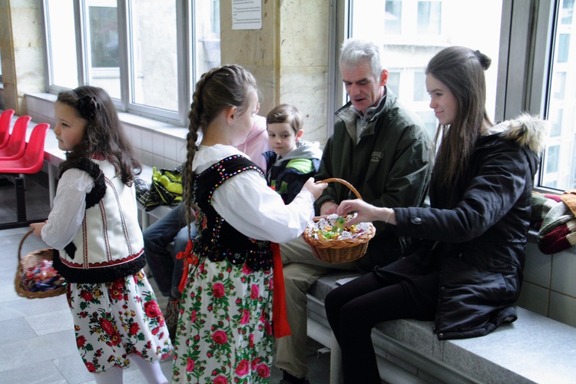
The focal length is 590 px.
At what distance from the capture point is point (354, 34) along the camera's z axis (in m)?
3.70

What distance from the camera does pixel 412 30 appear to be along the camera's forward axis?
10.9 ft

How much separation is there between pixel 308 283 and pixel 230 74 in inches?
44.2

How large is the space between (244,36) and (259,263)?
2.30 m

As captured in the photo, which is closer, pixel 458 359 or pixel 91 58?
pixel 458 359

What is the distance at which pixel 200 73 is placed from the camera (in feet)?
16.7

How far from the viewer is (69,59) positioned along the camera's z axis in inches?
330

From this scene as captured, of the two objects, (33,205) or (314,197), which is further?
(33,205)

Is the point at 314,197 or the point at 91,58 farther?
the point at 91,58

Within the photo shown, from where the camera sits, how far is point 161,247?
3.53 meters

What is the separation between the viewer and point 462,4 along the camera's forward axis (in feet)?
9.73

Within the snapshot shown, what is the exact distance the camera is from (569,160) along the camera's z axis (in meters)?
2.65

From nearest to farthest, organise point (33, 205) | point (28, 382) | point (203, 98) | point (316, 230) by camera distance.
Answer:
point (203, 98) < point (316, 230) < point (28, 382) < point (33, 205)

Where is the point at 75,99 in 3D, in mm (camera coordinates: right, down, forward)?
(-893, -389, 2500)

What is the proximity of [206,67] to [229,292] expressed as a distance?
3335 millimetres

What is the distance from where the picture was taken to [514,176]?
6.89 feet

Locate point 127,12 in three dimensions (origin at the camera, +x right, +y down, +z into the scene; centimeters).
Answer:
(-163, -183, 607)

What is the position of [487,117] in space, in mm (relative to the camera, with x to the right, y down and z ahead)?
(772, -290, 2303)

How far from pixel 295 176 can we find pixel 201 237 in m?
1.03

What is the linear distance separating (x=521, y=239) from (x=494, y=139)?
1.26 ft

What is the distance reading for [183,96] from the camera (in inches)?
205

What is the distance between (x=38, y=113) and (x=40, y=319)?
5246 mm

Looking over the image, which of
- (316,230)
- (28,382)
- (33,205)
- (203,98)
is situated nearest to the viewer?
(203,98)
